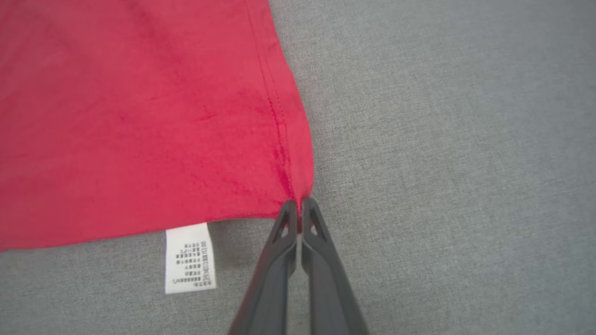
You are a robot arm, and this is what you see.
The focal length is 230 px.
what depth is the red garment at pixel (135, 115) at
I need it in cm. 14.0cm
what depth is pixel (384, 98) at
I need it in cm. 15.3cm
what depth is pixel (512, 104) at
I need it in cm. 14.9cm
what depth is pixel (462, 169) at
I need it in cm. 14.0cm
